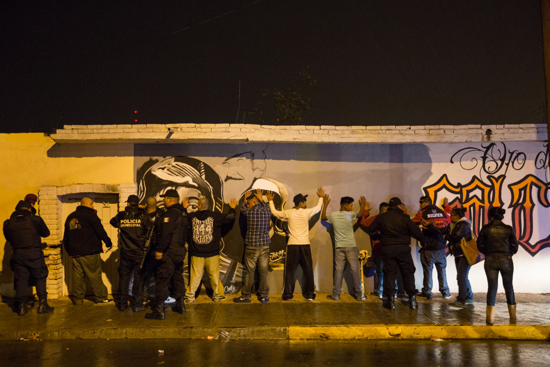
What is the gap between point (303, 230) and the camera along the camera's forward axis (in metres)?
8.51

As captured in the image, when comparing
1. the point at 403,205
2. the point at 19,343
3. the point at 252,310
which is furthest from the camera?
the point at 403,205

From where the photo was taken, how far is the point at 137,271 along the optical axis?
7.83 m

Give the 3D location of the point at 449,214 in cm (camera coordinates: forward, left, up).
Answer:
(908, -373, -65)

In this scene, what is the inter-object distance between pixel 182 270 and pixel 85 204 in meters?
2.38

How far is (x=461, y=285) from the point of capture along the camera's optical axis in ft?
26.3

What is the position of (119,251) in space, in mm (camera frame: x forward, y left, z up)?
(9074, 3330, -1443)

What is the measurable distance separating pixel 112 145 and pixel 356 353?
647 cm

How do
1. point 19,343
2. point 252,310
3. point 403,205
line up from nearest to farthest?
point 19,343 < point 252,310 < point 403,205

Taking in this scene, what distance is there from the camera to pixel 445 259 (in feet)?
27.9

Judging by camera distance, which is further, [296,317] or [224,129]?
[224,129]

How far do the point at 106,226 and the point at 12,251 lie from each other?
6.40 ft

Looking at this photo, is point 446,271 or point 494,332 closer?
point 494,332

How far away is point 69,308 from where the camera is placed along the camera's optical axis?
7.96 metres

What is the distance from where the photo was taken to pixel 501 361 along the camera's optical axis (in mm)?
5510

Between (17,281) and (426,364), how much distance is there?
22.8ft

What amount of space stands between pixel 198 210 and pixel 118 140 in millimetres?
2246

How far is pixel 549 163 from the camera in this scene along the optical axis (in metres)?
7.54

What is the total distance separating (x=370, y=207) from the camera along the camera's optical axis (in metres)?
9.14

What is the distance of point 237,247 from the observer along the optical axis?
906 cm

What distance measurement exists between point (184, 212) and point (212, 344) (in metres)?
2.64

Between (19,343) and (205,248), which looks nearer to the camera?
(19,343)

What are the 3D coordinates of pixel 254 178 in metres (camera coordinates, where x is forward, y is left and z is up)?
(9.10, 0.44, 0.11)
